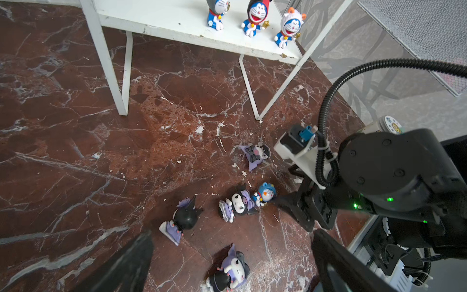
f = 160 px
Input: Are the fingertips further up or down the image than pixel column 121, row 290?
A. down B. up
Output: B
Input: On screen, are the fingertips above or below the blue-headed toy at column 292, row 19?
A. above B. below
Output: B
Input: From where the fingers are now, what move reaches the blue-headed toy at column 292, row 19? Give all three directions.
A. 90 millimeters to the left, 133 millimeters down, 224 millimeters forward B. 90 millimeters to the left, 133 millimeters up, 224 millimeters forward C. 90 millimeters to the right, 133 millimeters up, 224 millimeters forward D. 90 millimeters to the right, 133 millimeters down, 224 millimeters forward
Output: C
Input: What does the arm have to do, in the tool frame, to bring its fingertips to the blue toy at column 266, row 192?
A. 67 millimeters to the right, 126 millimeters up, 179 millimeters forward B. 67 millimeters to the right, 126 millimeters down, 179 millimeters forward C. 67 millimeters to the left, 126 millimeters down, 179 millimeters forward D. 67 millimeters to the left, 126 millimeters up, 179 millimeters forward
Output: B
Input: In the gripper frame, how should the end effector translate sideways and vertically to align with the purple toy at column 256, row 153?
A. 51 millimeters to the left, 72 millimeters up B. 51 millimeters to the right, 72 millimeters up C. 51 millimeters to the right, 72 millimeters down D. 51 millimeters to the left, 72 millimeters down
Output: C
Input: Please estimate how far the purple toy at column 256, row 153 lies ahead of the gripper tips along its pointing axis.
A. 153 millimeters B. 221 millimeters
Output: B
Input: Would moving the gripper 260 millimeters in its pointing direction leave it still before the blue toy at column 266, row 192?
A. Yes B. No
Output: B
